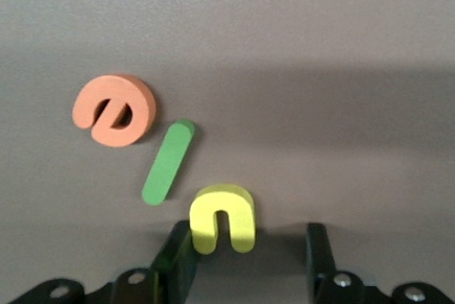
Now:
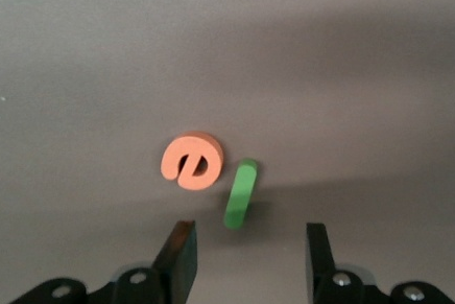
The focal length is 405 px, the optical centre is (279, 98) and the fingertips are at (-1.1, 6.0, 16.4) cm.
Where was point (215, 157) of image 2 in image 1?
[143, 108]
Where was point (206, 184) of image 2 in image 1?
[126, 141]
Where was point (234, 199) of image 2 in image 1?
[158, 166]
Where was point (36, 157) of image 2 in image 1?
out of view
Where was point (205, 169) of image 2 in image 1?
[127, 122]
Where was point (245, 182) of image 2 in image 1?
[176, 146]
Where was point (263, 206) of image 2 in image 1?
[193, 181]
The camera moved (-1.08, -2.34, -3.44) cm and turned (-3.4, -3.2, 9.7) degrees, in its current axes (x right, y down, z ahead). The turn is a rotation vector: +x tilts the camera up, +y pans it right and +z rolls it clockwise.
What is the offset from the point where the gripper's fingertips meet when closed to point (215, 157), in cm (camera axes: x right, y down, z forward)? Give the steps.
In image 1: (143, 108)
Lens distortion: small
With the camera's turn undone = (143, 108) rotated by (3.4, 3.2, -9.7) degrees = (169, 105)
Parallax in y = 105 - 157 = -52 px
Pixels from centre = 105 - 98 = 7 px
Depth = (focal length * move down - pixels from centre * move ahead) / parallax = (405 * (-2.34) - 7 * (-3.44)) / (-52) = (-947.7 - (-24.08)) / (-52) = -923.62 / (-52) = 17.8 cm
Right of the camera = (x - centre x) * depth / focal length = (215 - 279) * 17.8 / 405 = -2.8 cm
Down from the camera = (y - centre y) * depth / focal length = (157 - 98) * 17.8 / 405 = 2.6 cm
From the fingertips = (right, down, depth) - fingertips = (-2.8, 2.6, 17.8) - (-1.1, 6.0, 16.4) = (-1.7, -3.4, 1.4) cm
Is that point where the fingertips would close? no
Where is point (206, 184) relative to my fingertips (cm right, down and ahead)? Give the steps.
In image 1: (126, 141)
Lens distortion: small
With the camera's turn undone = (126, 141) rotated by (3.4, 3.2, -9.7) degrees = (159, 139)
Parallax in x = 159 - 206 = -47 px
Pixels from centre = 159 - 279 = -120 px
Depth = (focal length * move right - pixels from centre * move ahead) / parallax = (405 * (-1.08) - (-120) * (-3.44)) / (-47) = (-437.4 - 412.8) / (-47) = -850.2 / (-47) = 18.1 cm
Right of the camera = (x - centre x) * depth / focal length = (206 - 279) * 18.1 / 405 = -3.3 cm
Down from the camera = (y - centre y) * depth / focal length = (184 - 98) * 18.1 / 405 = 3.8 cm
From the fingertips = (right, down, depth) - fingertips = (-3.3, 3.8, 18.1) - (-1.1, 6.0, 16.4) = (-2.2, -2.2, 1.7) cm
Is that point where the fingertips would close? no
